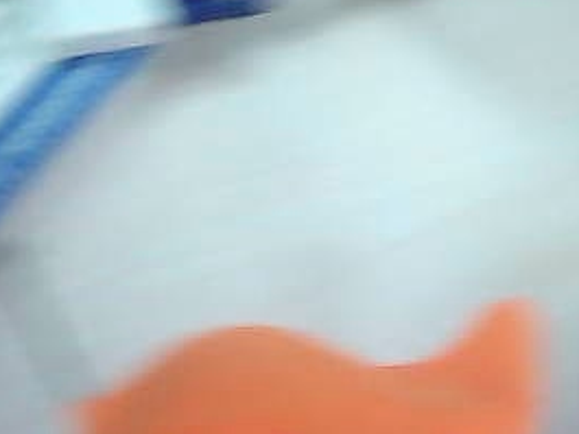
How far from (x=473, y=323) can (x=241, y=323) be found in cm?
8.5

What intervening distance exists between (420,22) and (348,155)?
6.8 cm

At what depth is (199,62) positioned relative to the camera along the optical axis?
0.393 meters

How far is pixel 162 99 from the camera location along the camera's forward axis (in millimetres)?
386

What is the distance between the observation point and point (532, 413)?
0.350 m

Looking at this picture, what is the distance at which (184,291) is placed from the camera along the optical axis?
1.183 ft

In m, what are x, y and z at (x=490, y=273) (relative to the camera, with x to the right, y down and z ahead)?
(0.076, 0.021, 0.371)

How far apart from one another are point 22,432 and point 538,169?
0.211 meters

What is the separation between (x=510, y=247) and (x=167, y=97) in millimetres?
140

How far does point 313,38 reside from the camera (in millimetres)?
401

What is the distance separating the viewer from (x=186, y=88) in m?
0.389

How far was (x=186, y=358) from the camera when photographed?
34.4 cm

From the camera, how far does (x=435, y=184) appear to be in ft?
1.255

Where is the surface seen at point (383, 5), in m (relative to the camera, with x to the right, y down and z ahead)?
(0.038, -0.086, 0.409)

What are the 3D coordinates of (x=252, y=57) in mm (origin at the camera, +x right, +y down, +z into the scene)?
(-13, -61, 396)

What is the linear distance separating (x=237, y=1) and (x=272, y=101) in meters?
0.040

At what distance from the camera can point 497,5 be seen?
0.414 m

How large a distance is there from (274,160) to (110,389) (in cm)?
10.2
